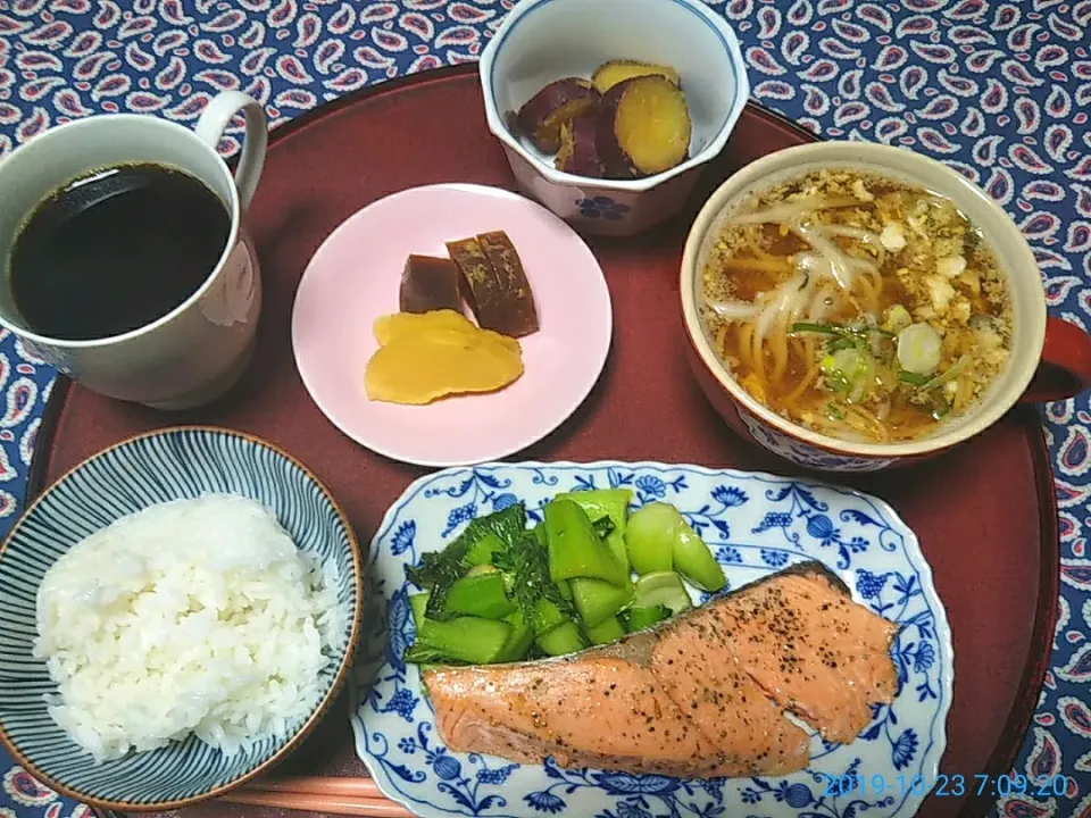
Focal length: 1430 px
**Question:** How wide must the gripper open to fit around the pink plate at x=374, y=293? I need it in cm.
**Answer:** 12.2cm

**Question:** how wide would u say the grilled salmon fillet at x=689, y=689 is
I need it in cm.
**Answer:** 5.6cm

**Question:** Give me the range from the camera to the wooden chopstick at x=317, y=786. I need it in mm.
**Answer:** 486mm

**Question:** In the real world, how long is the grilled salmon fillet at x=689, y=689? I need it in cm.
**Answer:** 15.5cm

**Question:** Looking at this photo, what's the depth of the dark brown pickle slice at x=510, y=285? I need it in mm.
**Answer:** 535mm

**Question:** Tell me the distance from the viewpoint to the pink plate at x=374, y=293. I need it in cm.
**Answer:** 55.4cm

